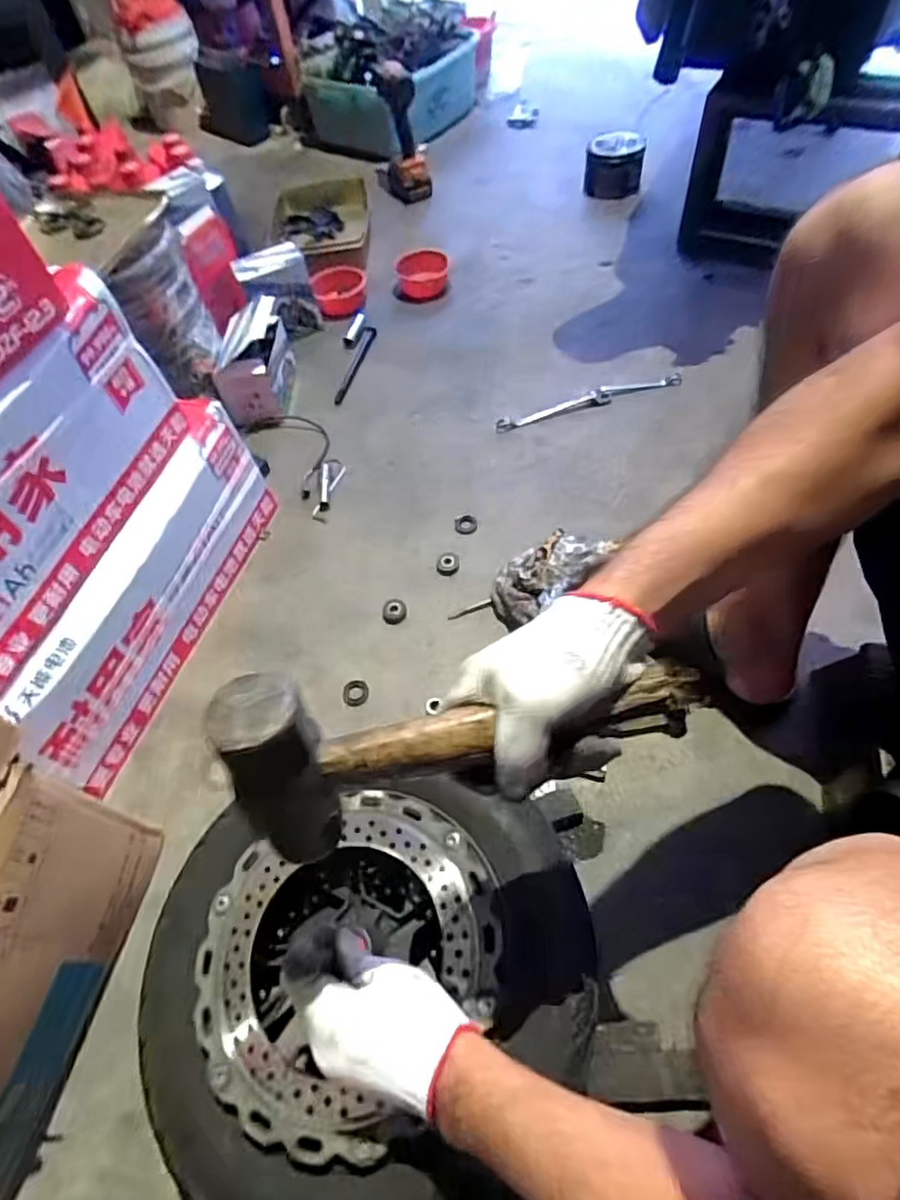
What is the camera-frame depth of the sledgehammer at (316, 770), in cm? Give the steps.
Edge pixels: (205, 717), (702, 702)
Physical span across the line of sight: about 27.8 cm
Apparent span = sqrt((702 - 205)^2 + (717 - 702)^2) = 497 px
Focal length: about 610 px
Depth = focal length * physical span / apparent span = 610 * 27.8 / 497 = 34.1 cm
